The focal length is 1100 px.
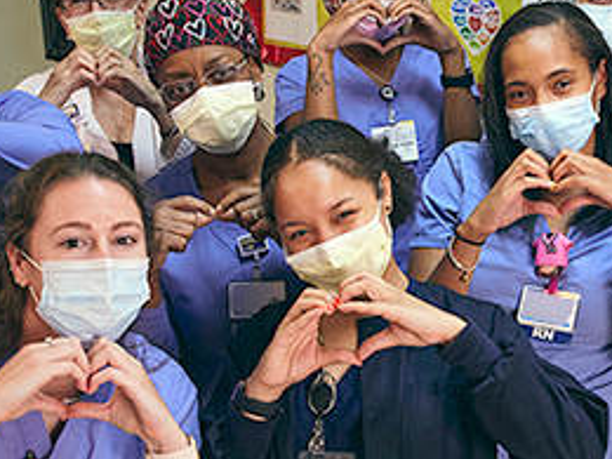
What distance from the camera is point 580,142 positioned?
7.16 feet

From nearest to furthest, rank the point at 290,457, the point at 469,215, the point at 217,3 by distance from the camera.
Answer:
the point at 290,457
the point at 469,215
the point at 217,3

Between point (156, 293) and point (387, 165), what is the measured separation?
0.55 meters

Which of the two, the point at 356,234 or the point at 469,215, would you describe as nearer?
the point at 356,234

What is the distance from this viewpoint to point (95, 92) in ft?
10.3

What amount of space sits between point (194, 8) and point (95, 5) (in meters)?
0.46

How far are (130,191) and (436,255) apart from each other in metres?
0.66

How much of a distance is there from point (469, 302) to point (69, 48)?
5.42 feet

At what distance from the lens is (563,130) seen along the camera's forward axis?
2159mm

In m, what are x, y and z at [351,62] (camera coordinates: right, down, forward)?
(0.13, -0.45, 3.00)

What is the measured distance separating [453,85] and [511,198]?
0.90 metres

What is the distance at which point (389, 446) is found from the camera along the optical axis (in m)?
1.84

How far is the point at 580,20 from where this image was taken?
2260 mm

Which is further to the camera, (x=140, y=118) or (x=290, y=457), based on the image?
(x=140, y=118)

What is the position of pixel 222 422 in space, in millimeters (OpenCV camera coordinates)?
(-138, 330, 1929)

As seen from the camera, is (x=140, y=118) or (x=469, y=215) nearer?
(x=469, y=215)

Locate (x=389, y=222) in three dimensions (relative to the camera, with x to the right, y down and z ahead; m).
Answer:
(0.16, -0.01, 2.08)

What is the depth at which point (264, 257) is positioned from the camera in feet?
7.92

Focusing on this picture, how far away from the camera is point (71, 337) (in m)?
1.83

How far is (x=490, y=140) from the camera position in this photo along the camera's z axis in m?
2.32

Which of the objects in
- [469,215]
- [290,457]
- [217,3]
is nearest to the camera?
[290,457]

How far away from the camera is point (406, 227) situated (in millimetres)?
2564

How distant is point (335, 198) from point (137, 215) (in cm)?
34
